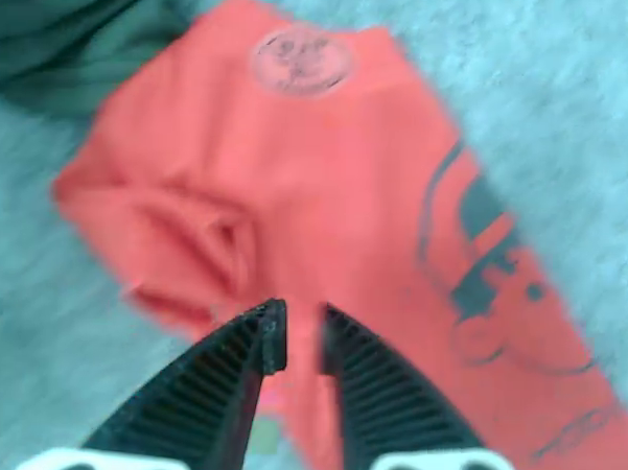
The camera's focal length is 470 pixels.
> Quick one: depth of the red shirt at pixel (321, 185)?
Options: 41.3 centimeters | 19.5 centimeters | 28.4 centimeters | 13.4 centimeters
19.5 centimeters
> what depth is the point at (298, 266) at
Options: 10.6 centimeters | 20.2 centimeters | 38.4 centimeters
20.2 centimeters
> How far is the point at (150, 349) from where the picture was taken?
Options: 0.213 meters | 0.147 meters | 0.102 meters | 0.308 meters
0.213 meters
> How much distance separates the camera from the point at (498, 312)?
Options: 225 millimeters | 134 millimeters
225 millimeters
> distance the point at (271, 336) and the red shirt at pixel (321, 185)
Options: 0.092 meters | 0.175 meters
0.092 meters
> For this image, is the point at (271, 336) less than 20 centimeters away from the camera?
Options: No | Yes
Yes
